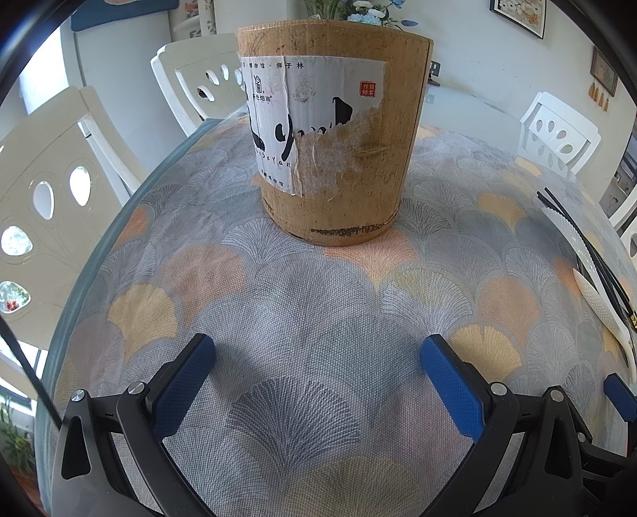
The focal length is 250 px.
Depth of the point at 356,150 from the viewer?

About 9.3 centimeters.

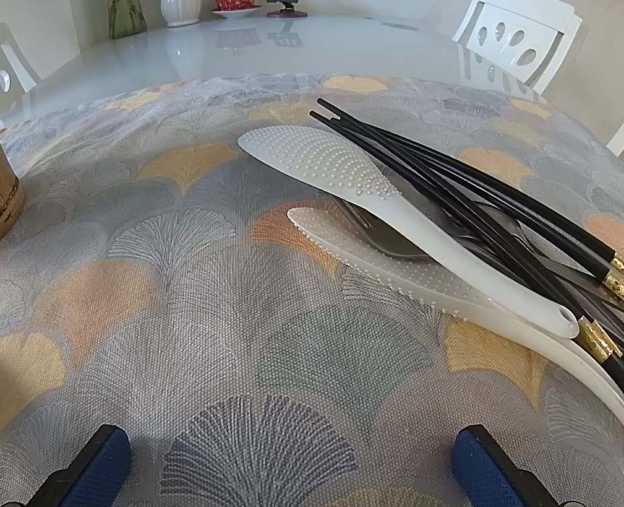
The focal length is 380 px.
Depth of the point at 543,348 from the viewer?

About 11.4 centimeters.

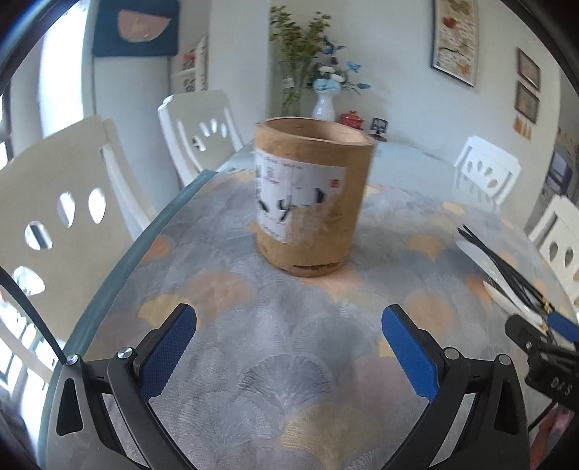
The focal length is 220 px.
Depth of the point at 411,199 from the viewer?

About 32.4 centimeters.

